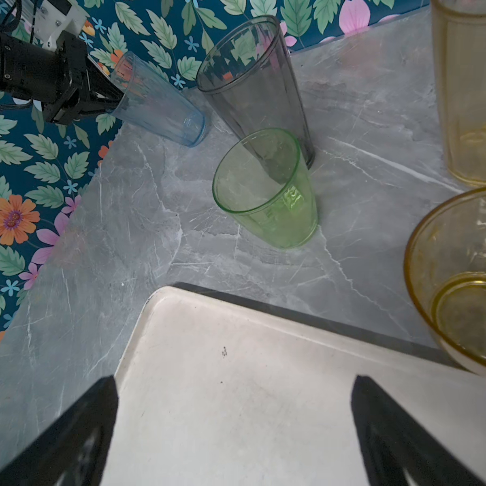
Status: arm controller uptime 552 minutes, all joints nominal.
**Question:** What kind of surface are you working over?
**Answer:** It is a grey, marble-patterned surface with pale veins.

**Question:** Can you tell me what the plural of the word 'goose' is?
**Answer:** Geese

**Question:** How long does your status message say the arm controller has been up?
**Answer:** 552 minutes

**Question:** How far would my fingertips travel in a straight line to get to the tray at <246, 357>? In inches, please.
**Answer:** ~6.7 inches

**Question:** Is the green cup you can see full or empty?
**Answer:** It looks empty.

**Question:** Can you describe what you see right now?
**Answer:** I see several coloured see-through cups and a pale tray on a grey surface, with a floral pattern behind them and another robot gripper at the upper left.

